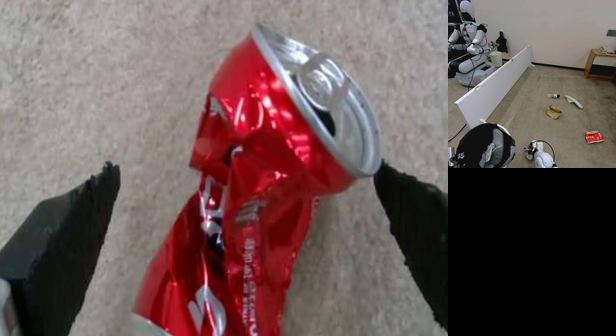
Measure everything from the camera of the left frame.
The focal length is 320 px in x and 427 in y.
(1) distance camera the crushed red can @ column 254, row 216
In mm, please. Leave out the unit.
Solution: 99
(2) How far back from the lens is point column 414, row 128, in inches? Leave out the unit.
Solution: 5.5
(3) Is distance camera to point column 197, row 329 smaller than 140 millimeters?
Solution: yep
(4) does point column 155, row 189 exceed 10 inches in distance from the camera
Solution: nope
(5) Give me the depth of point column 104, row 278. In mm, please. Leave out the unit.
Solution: 157
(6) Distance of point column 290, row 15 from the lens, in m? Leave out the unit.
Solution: 0.163
